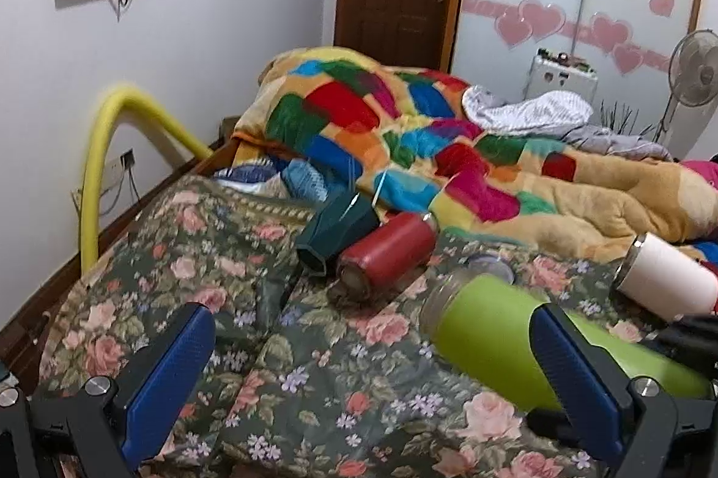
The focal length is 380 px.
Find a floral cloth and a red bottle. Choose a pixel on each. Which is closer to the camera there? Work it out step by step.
Floral cloth: at (325, 441), depth ≈ 25.8 cm
Red bottle: at (403, 242), depth ≈ 39.7 cm
Comparison: 25.8 < 39.7
Closer: floral cloth
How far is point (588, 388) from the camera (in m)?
0.071
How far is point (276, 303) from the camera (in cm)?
41.6
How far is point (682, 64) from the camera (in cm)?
125.7
